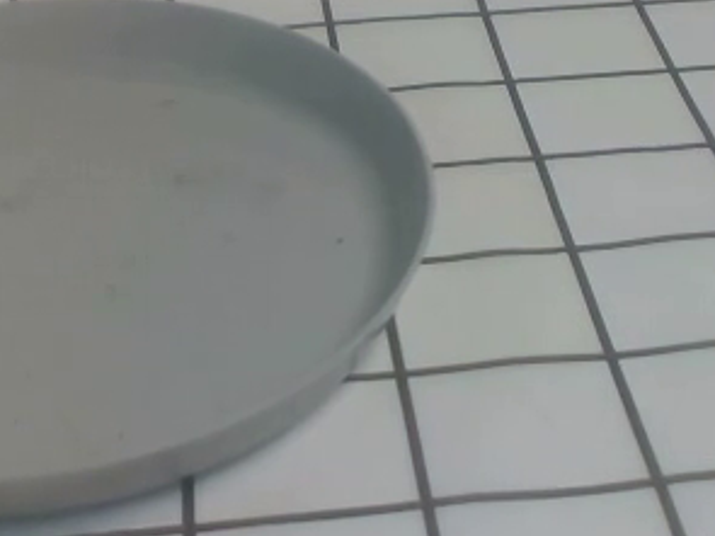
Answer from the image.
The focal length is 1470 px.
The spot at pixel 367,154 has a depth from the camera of 397 millimeters.
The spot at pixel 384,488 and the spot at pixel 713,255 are 115 millimeters apart.
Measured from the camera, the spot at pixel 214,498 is 308 millimeters away.
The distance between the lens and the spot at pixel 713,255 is 370 millimeters.
